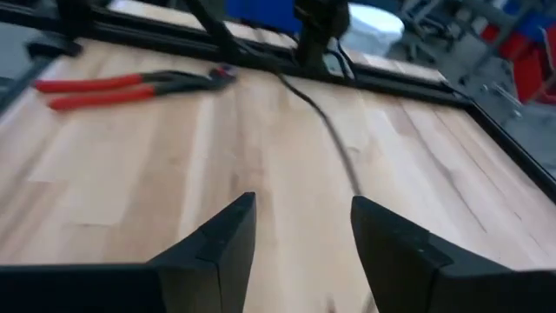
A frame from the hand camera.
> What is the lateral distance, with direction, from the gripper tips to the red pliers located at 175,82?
15.1 cm to the left
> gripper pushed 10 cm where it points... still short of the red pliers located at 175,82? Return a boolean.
true
